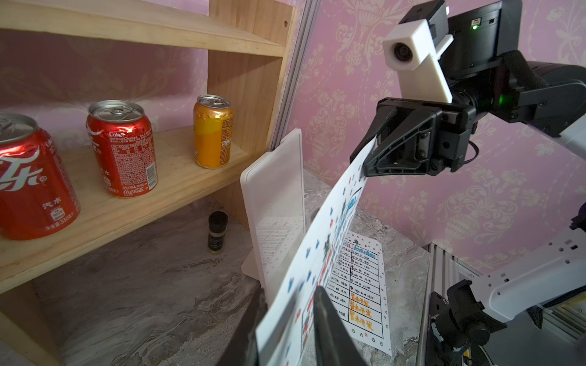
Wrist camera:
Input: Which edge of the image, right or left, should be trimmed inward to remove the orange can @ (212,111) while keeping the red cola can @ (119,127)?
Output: right
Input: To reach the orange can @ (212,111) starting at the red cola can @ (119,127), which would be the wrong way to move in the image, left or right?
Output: left
